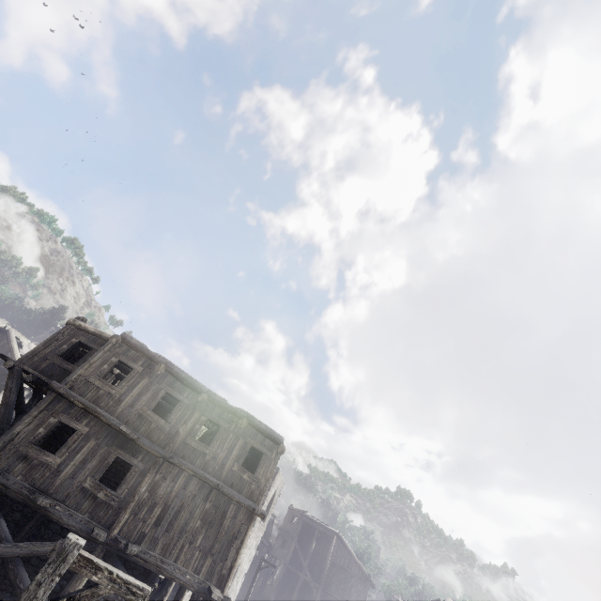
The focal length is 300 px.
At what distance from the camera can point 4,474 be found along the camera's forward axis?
9.48 meters

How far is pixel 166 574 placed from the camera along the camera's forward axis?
1041cm

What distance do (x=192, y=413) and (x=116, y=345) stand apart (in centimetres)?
432

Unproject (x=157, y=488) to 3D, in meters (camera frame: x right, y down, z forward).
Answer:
(-5.38, 7.07, 11.28)

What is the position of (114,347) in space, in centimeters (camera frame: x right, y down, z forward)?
(-780, 198, 1258)

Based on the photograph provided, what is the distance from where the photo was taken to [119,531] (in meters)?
10.3

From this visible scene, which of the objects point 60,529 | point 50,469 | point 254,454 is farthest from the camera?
point 254,454

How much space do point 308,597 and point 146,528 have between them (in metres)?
38.2

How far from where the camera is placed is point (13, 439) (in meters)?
9.95

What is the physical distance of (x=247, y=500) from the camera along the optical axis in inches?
494

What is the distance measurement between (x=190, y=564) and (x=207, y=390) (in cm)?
617

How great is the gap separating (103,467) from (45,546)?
2350 millimetres

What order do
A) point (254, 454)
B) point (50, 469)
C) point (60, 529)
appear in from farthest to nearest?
point (254, 454), point (60, 529), point (50, 469)

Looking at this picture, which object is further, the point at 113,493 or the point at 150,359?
the point at 150,359

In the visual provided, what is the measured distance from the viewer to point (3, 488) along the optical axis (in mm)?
9344

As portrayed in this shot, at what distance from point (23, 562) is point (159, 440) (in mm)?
5448

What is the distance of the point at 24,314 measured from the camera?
74000 mm

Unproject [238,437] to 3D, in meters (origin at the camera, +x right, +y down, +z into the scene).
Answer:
(-2.80, 6.13, 13.48)

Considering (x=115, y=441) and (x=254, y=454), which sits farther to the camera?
(x=254, y=454)

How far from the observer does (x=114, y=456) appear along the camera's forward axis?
1104 centimetres

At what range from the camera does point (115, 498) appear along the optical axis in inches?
415

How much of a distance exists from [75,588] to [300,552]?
1452 inches
